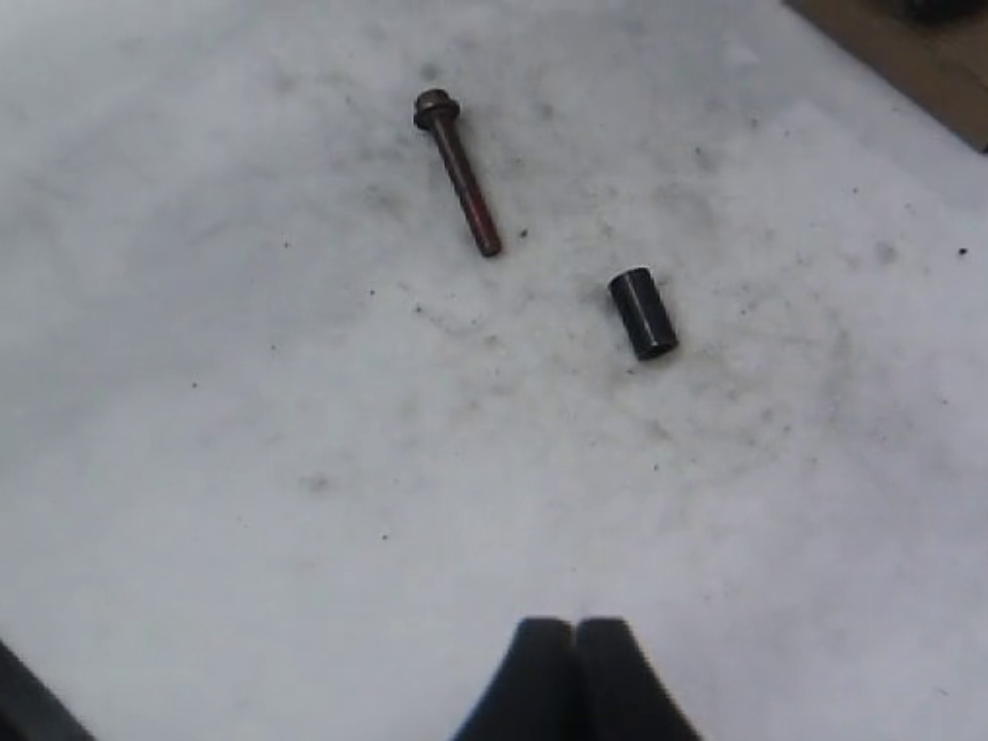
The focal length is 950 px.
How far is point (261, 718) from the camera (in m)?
0.36
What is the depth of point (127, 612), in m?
0.37
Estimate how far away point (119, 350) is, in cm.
39.4
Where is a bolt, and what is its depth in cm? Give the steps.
Location: (435, 115)
Opposite edges: (425, 91), (498, 234)
Span in the image = sqrt((498 - 425)^2 + (234 - 91)^2) = 161 px
Physical span ≈ 6.8 cm
Distance = focal length * physical span / span in the image = 950 * 6.8 / 161 = 40.1 cm
